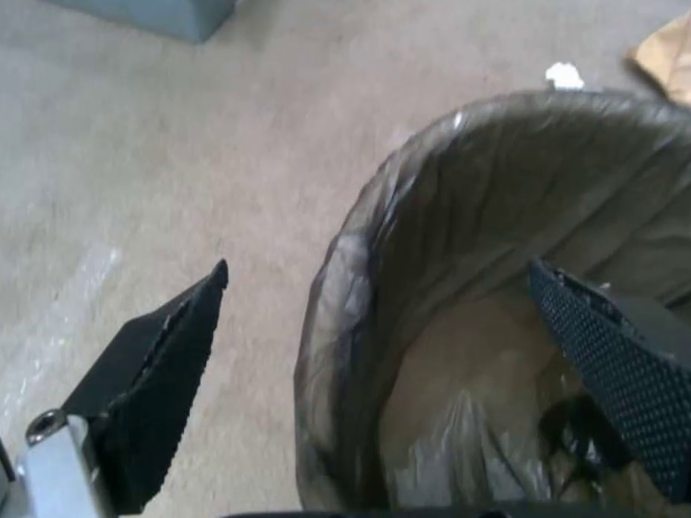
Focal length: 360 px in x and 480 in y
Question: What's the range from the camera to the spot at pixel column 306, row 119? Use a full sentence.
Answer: From the lens, the spot at pixel column 306, row 119 is about 61.3 centimetres away.

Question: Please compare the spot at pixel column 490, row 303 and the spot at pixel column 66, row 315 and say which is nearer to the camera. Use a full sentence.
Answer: In this photo, of the spot at pixel column 490, row 303 and the spot at pixel column 66, row 315, the one closer to the camera is the spot at pixel column 490, row 303.

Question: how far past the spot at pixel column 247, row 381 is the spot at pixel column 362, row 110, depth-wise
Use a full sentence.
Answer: The depth offset of the spot at pixel column 362, row 110 relative to the spot at pixel column 247, row 381 is 17.3 centimetres.

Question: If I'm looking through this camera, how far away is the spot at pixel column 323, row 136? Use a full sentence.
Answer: The camera sees the spot at pixel column 323, row 136 at a depth of 59.6 centimetres.

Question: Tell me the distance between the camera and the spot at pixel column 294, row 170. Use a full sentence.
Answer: The photo places the spot at pixel column 294, row 170 at a depth of 57.1 centimetres.

